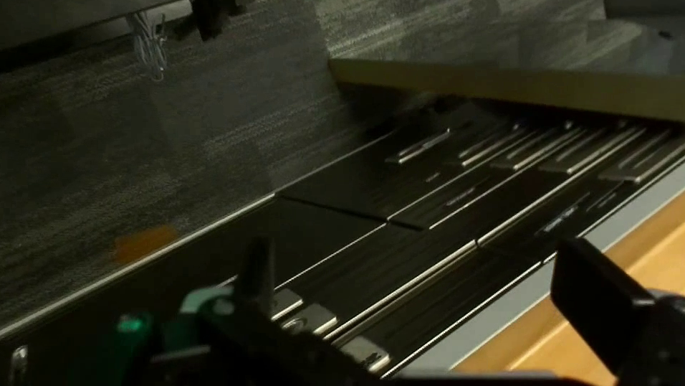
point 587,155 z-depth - 70cm
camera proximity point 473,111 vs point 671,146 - Point 671,146
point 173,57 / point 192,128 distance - 16cm
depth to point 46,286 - 108cm
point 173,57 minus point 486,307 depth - 65cm
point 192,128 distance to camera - 119cm
